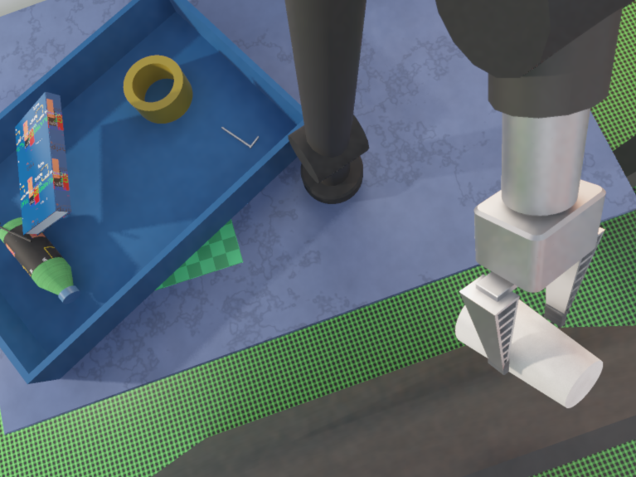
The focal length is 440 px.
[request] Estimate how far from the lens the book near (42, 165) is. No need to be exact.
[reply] 683 mm
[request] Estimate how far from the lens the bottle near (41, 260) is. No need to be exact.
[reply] 718 mm
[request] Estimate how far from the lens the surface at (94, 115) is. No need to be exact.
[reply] 829 mm
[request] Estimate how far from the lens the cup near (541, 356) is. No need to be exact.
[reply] 360 mm
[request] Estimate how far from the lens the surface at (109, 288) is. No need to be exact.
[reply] 756 mm
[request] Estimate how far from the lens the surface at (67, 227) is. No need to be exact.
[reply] 785 mm
